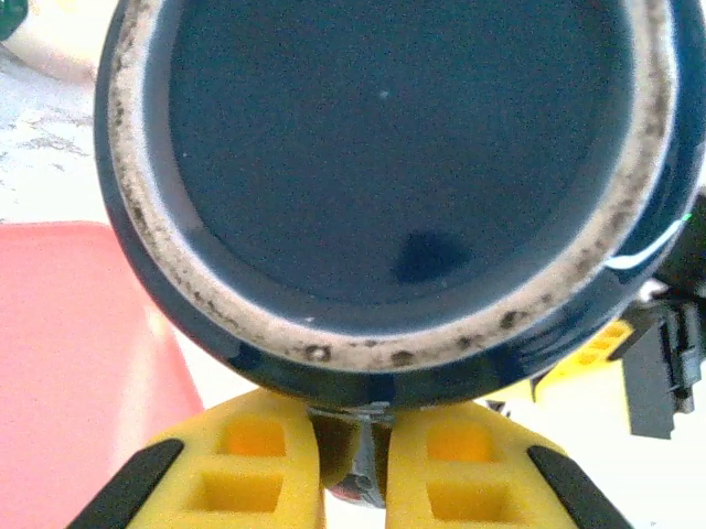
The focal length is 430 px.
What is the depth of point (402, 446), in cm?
6.4
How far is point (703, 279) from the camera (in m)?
0.268
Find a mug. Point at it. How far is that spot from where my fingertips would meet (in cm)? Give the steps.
Where the fingertips would meet: pixel (355, 397), depth ≈ 9.5 cm
Mug: pixel (388, 204), depth ≈ 5.7 cm
Ahead = object depth - fingertip depth = 5.7 - 9.5 = -3.8 cm
Right of the fingertips ≈ 0.4 cm
Down from the fingertips ≈ -3.7 cm
Total distance = √(ahead² + right² + down²) = √((-3.8)² + 0.4² + (-3.7)²) = 5.3 cm
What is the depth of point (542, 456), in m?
0.061
